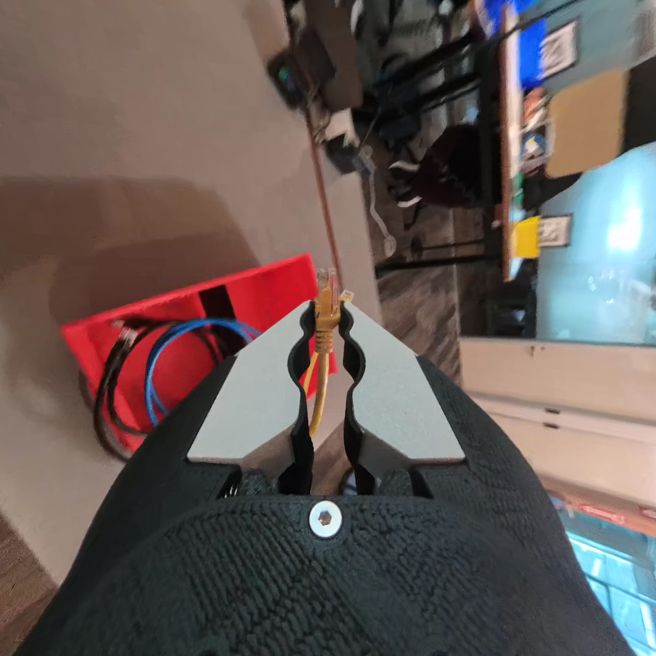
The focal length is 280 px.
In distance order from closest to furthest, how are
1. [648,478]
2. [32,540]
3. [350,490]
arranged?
[32,540] < [350,490] < [648,478]

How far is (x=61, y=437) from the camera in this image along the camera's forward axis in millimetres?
286

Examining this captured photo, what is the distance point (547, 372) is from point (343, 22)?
433.1 cm

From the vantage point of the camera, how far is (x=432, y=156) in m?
1.88

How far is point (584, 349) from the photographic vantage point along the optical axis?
10.732 ft

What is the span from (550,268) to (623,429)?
83.70 inches

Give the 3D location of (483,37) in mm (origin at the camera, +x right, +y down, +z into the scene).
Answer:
(765, -1429, 1353)

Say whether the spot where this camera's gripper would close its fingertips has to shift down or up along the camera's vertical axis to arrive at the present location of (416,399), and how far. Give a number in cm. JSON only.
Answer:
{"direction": "down", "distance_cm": 3.4}

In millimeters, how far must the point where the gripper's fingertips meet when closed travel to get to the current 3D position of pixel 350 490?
2012

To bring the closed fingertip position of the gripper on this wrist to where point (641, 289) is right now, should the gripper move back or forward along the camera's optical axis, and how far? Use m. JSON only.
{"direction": "forward", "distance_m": 2.699}

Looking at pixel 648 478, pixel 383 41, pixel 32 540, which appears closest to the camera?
pixel 32 540

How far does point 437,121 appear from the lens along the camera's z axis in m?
3.02

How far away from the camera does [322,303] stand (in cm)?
12.8

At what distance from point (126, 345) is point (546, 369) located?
4.54m

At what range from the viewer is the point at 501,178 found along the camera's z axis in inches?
57.04

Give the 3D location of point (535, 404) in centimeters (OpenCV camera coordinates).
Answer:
(287.7, 105.9, 381.6)

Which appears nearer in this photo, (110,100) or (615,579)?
(110,100)

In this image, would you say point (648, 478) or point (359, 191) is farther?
point (648, 478)

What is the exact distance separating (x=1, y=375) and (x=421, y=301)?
9.790ft

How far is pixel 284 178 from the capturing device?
0.51 metres

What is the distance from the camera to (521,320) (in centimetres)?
359.2

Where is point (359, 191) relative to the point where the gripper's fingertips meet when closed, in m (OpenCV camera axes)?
(0.082, -0.338, 0.558)

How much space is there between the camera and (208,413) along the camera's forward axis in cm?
7.6

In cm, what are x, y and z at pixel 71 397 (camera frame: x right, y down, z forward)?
(-27.1, 7.3, 29.1)

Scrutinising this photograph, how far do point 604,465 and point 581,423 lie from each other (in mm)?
661

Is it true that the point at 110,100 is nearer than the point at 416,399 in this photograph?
No

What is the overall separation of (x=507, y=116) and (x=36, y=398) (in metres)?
1.82
